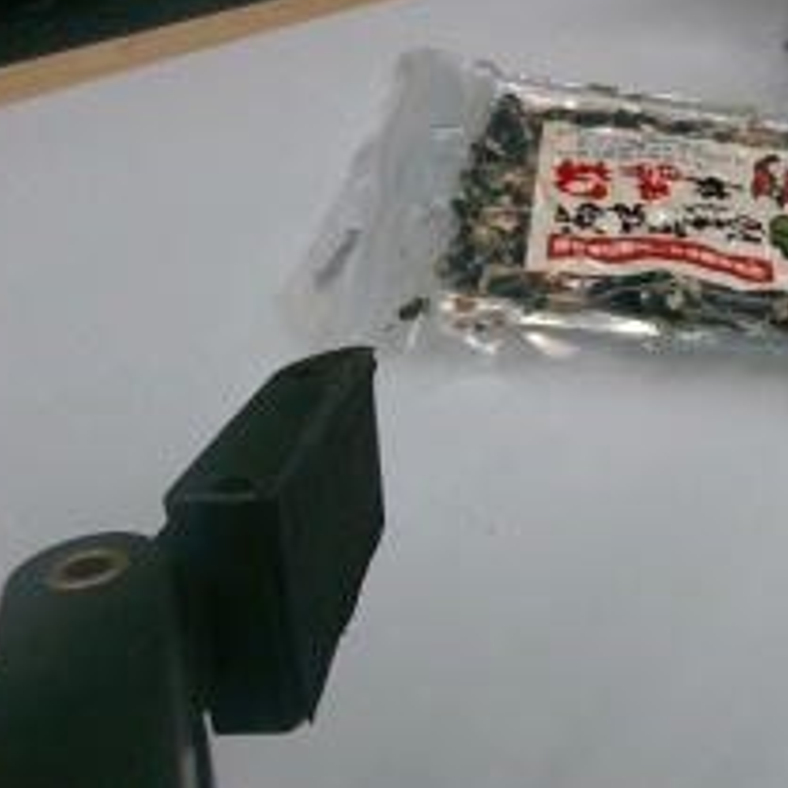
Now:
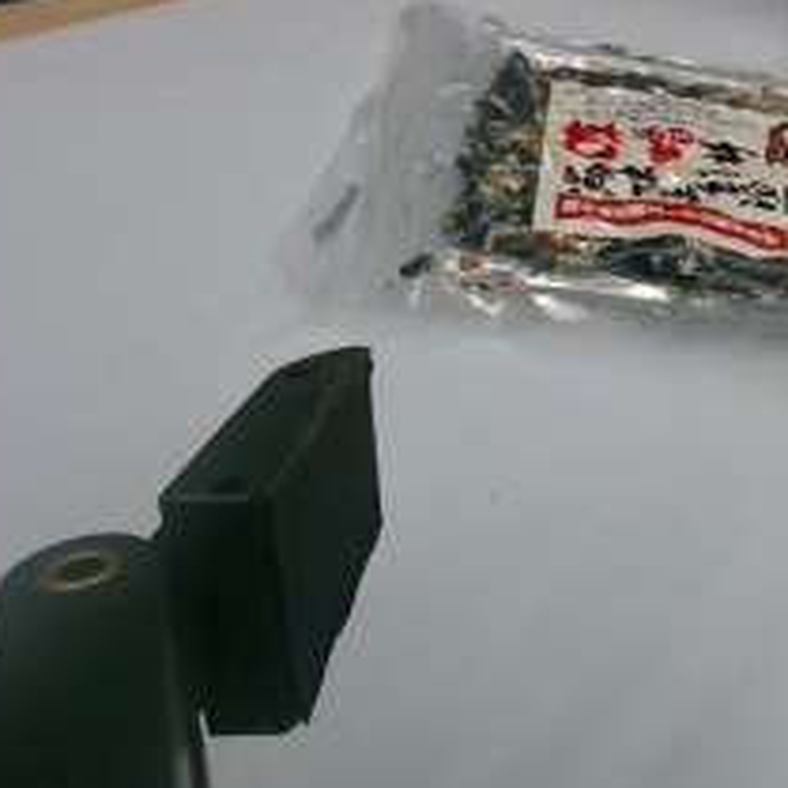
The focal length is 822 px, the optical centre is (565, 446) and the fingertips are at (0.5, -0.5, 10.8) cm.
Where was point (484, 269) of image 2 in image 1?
[479, 310]
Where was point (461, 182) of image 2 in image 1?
[457, 225]
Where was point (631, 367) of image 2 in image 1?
[622, 400]
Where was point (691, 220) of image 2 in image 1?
[679, 256]
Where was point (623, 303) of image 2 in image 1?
[614, 338]
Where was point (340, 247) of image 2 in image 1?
[341, 292]
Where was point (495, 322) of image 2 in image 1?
[490, 360]
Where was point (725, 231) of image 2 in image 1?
[711, 265]
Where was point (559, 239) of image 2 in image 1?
[551, 278]
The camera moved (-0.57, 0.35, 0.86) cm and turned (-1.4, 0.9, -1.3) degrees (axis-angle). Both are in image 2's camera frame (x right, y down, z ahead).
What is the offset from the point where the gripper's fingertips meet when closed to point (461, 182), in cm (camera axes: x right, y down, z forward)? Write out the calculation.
Match in image 1: (457, 225)
Lens distortion: small
Corrected for the turn = (457, 225) rotated by (1.4, -0.9, 1.3) degrees = (448, 200)
Shift in y = 200 - 182 = 18 px
Pixels from centre = 200 - 446 = -246 px
Depth = (focal length · move down - pixels from centre · move ahead) / shift = (822 · 0.35 - (-246) · 0.86) / 18 = (287.7 - (-211.56)) / 18 = 499.26 / 18 = 27.7 cm
Right of the camera = (x - centre x) · depth / focal length = (461 - 565) · 27.7 / 822 = -3.5 cm
Down from the camera = (y - centre y) · depth / focal length = (182 - 446) · 27.7 / 822 = -8.9 cm
Offset = (right, down, depth) - fingertips = (-3.5, -8.9, 27.7) - (0.5, -0.5, 10.8) = (-4.0, -8.4, 16.9) cm
If I closed now, would that point be between the fingertips? no
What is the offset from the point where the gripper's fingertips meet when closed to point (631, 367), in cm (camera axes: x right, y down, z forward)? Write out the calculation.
Match in image 1: (622, 400)
Lens distortion: small
Corrected for the turn = (622, 400) rotated by (1.4, -0.9, 1.3) degrees = (610, 381)
Shift in x = 610 - 631 = -21 px
Pixels from centre = 610 - 565 = 45 px
Depth = (focal length · move right - pixels from centre · move ahead) / shift = (822 · (-0.57) - 45 · 0.86) / (-21) = (-468.54 - 38.7) / (-21) = -507.24 / (-21) = 24.2 cm
Right of the camera = (x - centre x) · depth / focal length = (631 - 565) · 24.2 / 822 = 1.9 cm
Down from the camera = (y - centre y) · depth / focal length = (367 - 446) · 24.2 / 822 = -2.3 cm
Offset = (right, down, depth) - fingertips = (1.9, -2.3, 24.2) - (0.5, -0.5, 10.8) = (1.4, -1.8, 13.4) cm
If I closed now, would that point be between the fingertips? no
